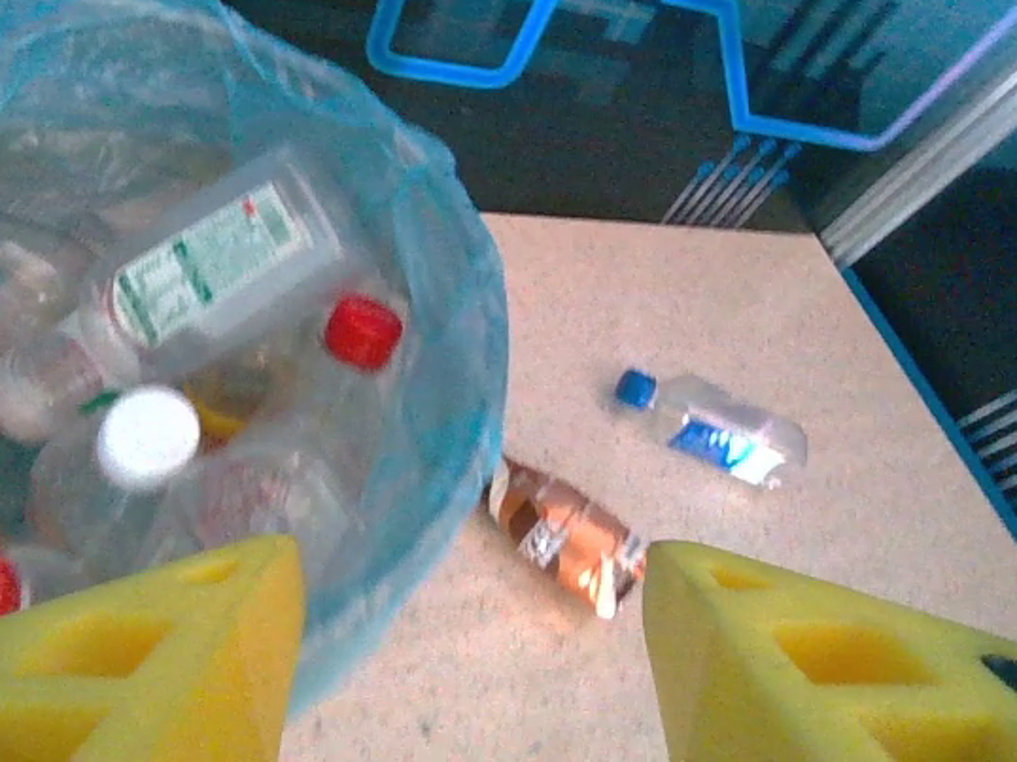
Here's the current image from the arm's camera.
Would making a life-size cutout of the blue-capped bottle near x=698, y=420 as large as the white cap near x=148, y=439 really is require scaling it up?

no

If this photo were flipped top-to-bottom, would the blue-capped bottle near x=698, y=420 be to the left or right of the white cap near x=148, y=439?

right

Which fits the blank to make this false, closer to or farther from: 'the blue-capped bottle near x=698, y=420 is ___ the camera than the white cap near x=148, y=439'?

closer to

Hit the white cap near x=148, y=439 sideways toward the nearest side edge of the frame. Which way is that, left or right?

left

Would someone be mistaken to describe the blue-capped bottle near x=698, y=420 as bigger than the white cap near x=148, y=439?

no

